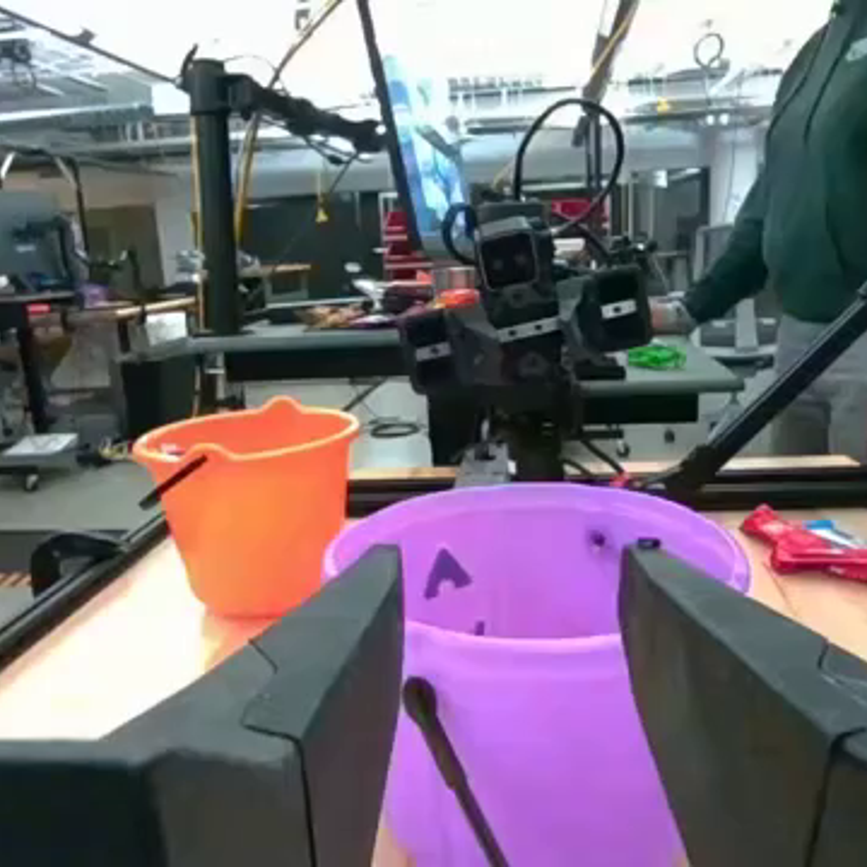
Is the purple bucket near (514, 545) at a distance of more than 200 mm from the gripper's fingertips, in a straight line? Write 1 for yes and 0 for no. 1
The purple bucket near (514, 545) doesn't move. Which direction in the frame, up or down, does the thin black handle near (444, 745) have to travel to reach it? Up.
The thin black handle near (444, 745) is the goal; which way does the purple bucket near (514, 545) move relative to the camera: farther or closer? Closer.
